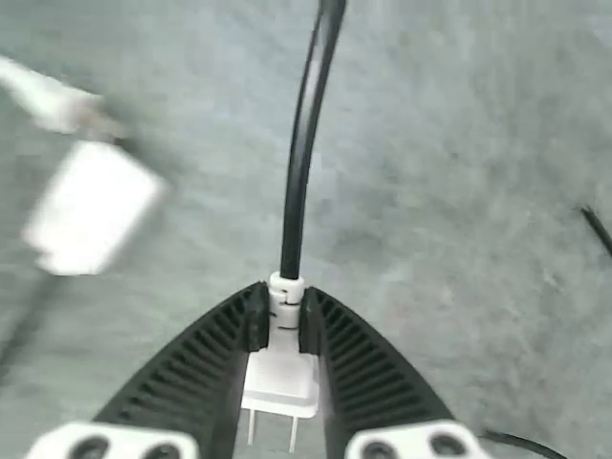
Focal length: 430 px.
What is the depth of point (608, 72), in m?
0.201
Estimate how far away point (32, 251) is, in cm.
20.6
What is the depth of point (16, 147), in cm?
19.7
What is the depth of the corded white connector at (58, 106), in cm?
19.7
